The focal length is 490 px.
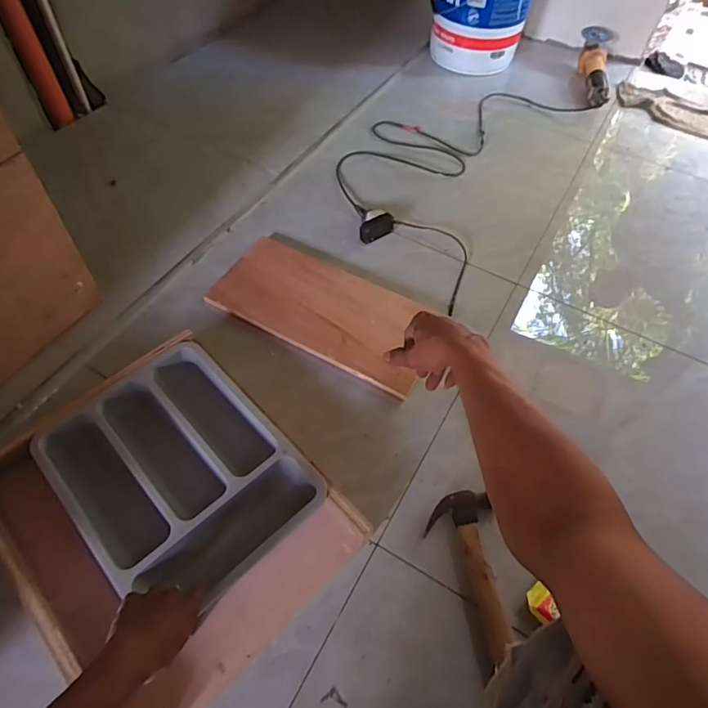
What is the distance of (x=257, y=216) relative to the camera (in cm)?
107.7

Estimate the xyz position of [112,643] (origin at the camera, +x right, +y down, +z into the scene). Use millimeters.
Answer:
(-226, 271, 455)

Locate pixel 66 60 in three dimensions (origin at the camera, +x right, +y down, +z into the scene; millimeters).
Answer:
(-665, -681, 1125)

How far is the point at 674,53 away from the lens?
5.459 feet

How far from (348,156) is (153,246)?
537 mm

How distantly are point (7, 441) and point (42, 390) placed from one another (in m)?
0.101

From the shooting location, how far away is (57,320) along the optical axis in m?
0.809

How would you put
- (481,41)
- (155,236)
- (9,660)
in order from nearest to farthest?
(9,660)
(155,236)
(481,41)

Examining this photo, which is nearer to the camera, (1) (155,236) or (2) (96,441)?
(2) (96,441)

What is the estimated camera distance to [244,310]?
0.918 m

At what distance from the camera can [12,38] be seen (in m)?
1.012

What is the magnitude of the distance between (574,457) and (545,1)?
1.723m

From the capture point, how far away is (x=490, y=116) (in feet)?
4.471

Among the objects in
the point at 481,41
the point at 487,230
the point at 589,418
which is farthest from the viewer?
the point at 481,41

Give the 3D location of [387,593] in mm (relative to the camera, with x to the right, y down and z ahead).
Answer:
(47, 331, 674)

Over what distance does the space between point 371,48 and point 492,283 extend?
119.5cm

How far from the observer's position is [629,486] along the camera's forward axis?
0.788 metres

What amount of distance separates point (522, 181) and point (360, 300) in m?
0.592

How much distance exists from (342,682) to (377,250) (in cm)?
76.3

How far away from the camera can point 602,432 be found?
0.831 metres

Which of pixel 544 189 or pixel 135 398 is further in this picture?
pixel 544 189

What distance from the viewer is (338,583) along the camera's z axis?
2.212 feet

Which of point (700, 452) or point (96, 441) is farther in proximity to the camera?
point (700, 452)
